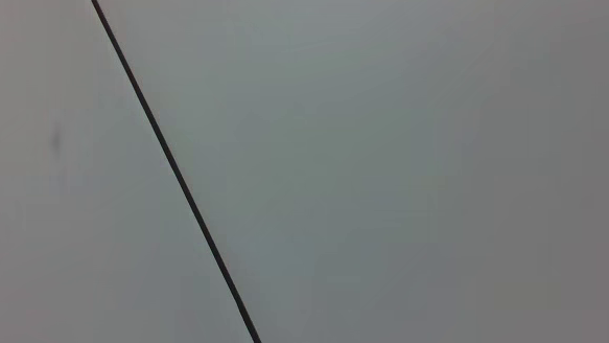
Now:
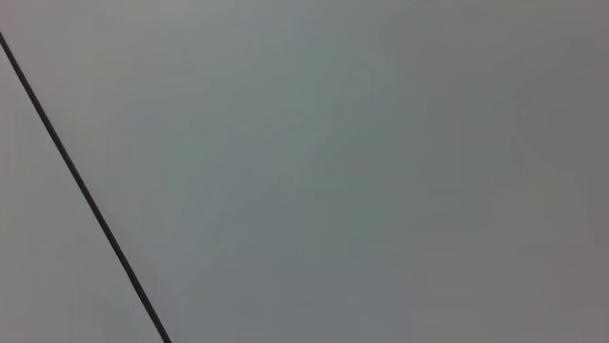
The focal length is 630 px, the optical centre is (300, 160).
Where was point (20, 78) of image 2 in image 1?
[142, 104]
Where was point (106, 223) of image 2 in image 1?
[218, 252]
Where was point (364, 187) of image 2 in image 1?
[484, 230]
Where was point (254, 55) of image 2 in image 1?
[370, 86]
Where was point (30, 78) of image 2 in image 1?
[152, 104]
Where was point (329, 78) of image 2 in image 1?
[448, 112]
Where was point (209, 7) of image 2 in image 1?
[326, 36]
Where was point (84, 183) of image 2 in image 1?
[198, 210]
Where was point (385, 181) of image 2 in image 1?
[508, 224]
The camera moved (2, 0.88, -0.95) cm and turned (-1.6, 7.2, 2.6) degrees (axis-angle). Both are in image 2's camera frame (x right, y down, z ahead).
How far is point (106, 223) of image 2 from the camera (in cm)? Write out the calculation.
In image 1: (218, 252)
Lens distortion: small
Without the rotation = (218, 252) rotated by (1.6, -7.2, -2.6) degrees = (140, 242)
Parallax in x = 140 − 106 = 34 px
Pixels from centre = 140 − 300 = -160 px
Depth = (focal length × move right − pixels from centre × move ahead) / parallax = (630 × 2 − (-160) × (-0.95)) / 34 = (1260 − 152) / 34 = 1108 / 34 = 32.6 cm
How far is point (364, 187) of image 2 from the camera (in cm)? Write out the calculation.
In image 1: (484, 230)
Lens distortion: small
Without the rotation = (484, 230) rotated by (1.6, -7.2, -2.6) degrees = (403, 204)
Parallax in x = 403 − 364 = 39 px
Pixels from centre = 403 − 300 = 103 px
Depth = (focal length × move right − pixels from centre × move ahead) / parallax = (630 × 2 − 103 × (-0.95)) / 39 = (1260 − (-97.85)) / 39 = 1357.85 / 39 = 34.8 cm
